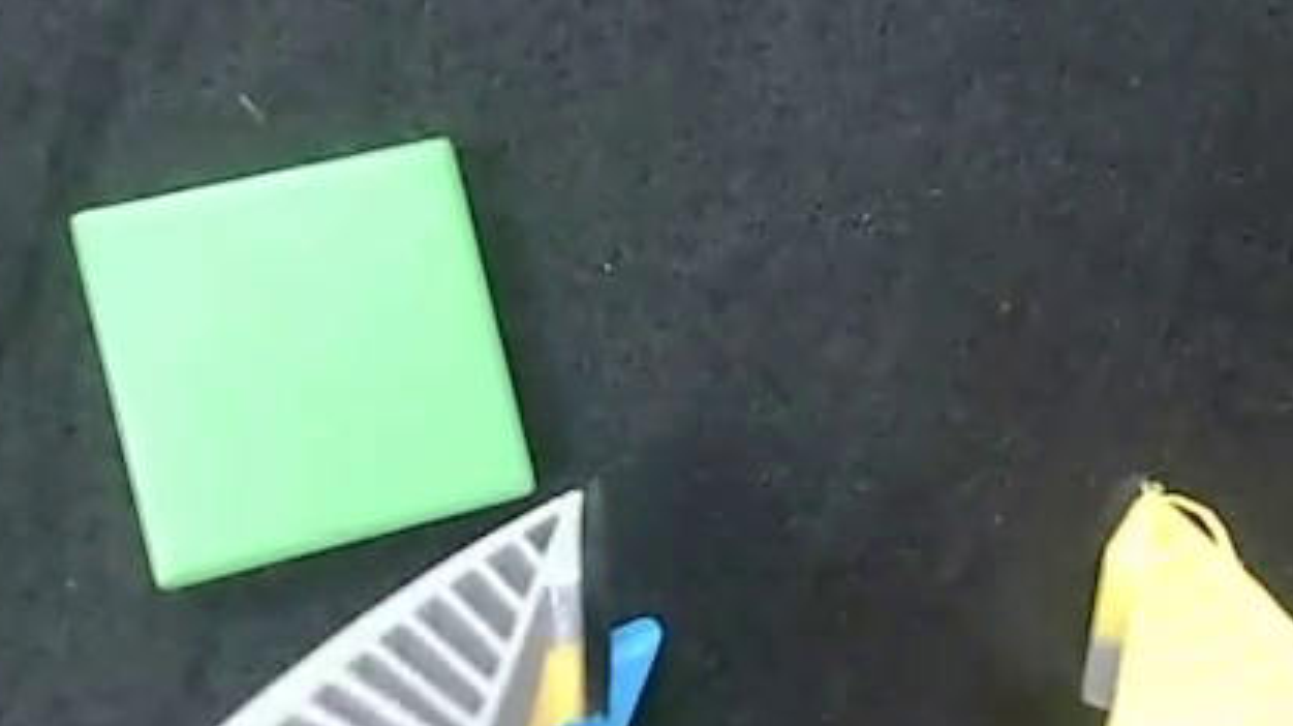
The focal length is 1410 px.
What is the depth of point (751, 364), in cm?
14.4
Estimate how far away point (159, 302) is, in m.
0.12
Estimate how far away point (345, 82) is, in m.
0.14
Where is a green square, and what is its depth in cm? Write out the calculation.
Location: (302, 352)
Edges: (111, 404), (491, 313)
Apparent span = sqrt((491 - 111)**2 + (404 - 313)**2) = 391 px
True span ~ 3.4 cm
Distance from the camera = focal length * true span / apparent span = 1410 * 3.4 / 391 = 12.3 cm
